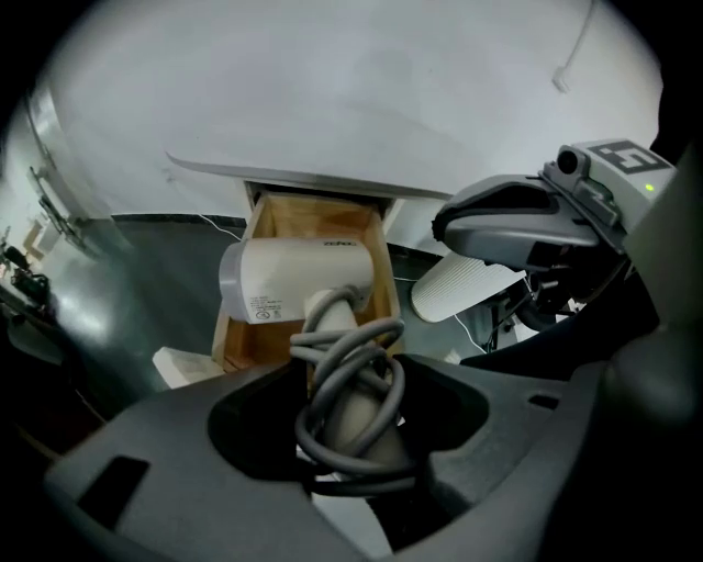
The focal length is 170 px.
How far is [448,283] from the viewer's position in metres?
0.778

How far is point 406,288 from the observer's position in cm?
108.1

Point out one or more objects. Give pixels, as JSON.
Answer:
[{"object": "white ribbed seat", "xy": [467, 289]}, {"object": "white hair dryer", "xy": [298, 280]}, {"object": "grey cord", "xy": [346, 352]}, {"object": "open wooden drawer", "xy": [269, 221]}]

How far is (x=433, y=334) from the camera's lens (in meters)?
0.960

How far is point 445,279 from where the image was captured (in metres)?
0.792
